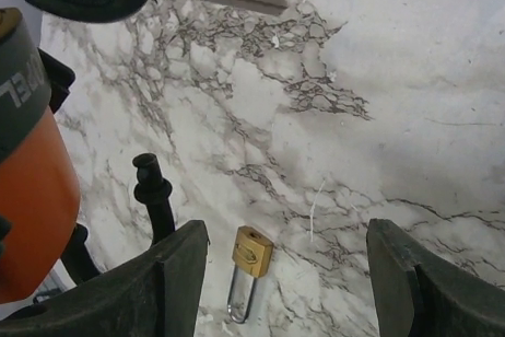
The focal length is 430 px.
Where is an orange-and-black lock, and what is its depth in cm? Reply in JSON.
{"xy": [14, 169], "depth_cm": 7.0}
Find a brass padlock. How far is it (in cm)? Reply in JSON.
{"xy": [253, 251], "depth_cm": 29.7}
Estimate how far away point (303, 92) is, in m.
0.273
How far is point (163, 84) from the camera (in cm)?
38.3
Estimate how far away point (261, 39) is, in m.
0.296
